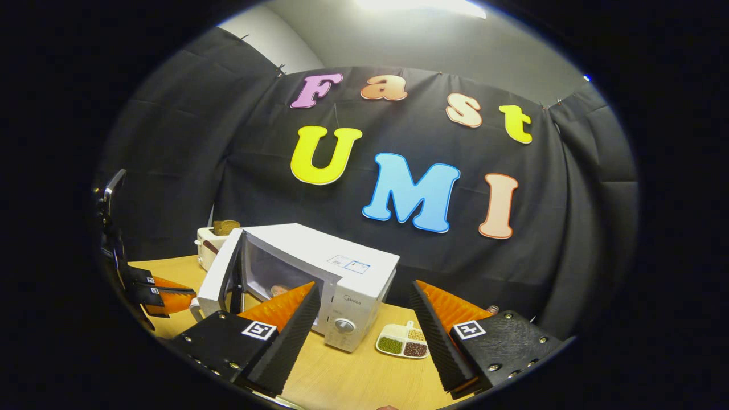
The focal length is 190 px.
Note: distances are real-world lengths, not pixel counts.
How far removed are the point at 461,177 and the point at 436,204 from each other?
15.8 centimetres

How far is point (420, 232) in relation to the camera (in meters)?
0.66

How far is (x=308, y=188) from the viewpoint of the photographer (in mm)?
781

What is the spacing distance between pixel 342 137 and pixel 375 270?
64.5 cm

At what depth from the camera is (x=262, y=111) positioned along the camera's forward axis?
2.994 feet

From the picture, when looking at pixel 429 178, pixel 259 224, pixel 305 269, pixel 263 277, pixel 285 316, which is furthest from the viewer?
pixel 259 224

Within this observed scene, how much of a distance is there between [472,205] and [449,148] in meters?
0.27

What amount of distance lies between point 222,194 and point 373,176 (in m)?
0.92

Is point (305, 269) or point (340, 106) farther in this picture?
point (340, 106)

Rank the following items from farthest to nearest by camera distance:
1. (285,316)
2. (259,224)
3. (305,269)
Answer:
(259,224) → (305,269) → (285,316)

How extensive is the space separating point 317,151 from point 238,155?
60.8cm

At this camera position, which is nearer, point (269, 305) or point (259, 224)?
point (269, 305)

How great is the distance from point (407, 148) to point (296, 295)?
0.70m

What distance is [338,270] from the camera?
0.34 meters

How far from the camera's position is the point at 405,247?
2.188ft

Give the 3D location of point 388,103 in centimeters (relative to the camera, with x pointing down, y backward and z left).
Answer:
(-56.1, -71.3, -10.4)

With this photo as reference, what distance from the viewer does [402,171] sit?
2.225 ft

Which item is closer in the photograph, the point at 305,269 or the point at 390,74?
the point at 305,269

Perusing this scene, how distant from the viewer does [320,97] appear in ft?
2.65

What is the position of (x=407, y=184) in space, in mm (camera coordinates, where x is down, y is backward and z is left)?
(-109, -671, -158)

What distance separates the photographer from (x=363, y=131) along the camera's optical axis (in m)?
0.73

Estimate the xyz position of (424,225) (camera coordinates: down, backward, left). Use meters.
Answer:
(0.068, -0.651, -0.216)

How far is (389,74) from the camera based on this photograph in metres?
0.73
